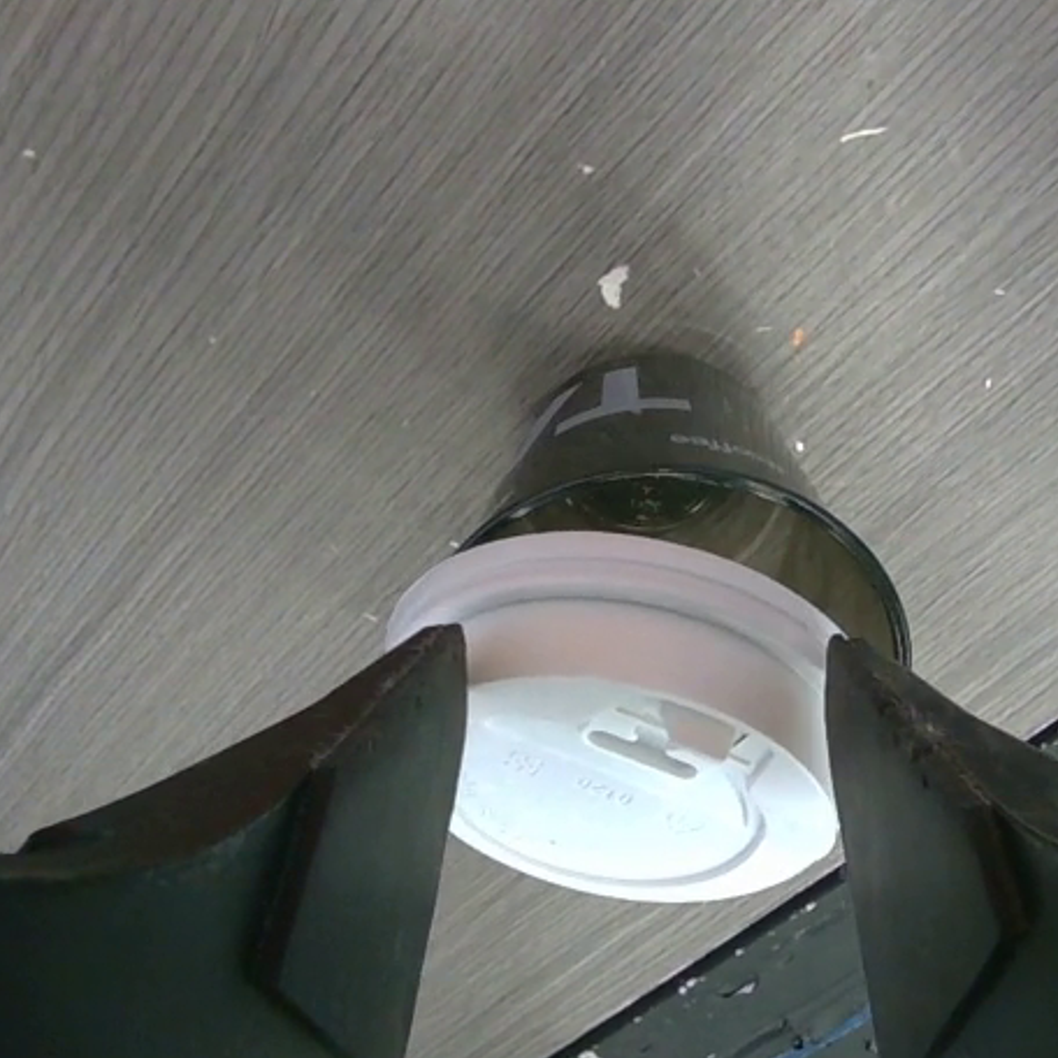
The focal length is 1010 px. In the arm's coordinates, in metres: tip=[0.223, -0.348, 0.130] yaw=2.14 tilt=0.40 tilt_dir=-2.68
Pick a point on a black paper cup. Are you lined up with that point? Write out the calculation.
Black paper cup: pixel (655, 460)
Where the gripper would land: (642, 643)
Offset right in the picture: about 0.003 m
Offset up in the picture: about 0.019 m
Picture right, in the arm's axes = (cos(yaw), sin(yaw)) = (cos(2.14), sin(2.14)) = (-0.539, 0.842)
Picture up, in the arm's axes = (-sin(yaw), cos(yaw)) = (-0.842, -0.539)
Move = offset right * picture right + offset up * picture up = 0.003 * (-0.539, 0.842) + 0.019 * (-0.842, -0.539) = (-0.018, -0.008) m
New position = tip + move = (0.223, -0.348) + (-0.018, -0.008) = (0.205, -0.356) m
Distance to move = sqrt((-0.018)^2 + (-0.008)^2) = 0.01970 m
Lined up (within 0.02 m)? 0.01970 < 0.02, so yes
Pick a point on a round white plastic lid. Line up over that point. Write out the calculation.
Round white plastic lid: pixel (641, 794)
Where the gripper would land: (642, 643)
Offset right in the picture: about 0.000 m
Offset up in the picture: about -0.032 m
Picture right, in the arm's axes = (cos(yaw), sin(yaw)) = (cos(2.14), sin(2.14)) = (-0.539, 0.842)
Picture up, in the arm's axes = (-sin(yaw), cos(yaw)) = (-0.842, -0.539)
Move = offset right * picture right + offset up * picture up = 0.000 * (-0.539, 0.842) + (-0.032) * (-0.842, -0.539) = (0.027, 0.017) m
New position = tip + move = (0.223, -0.348) + (0.027, 0.017) = (0.250, -0.331) m
Distance to move = sqrt(0.027^2 + 0.017^2) = 0.032 m
Lined up before the move (within 0.02 m)? 0.032 >= 0.02, so no
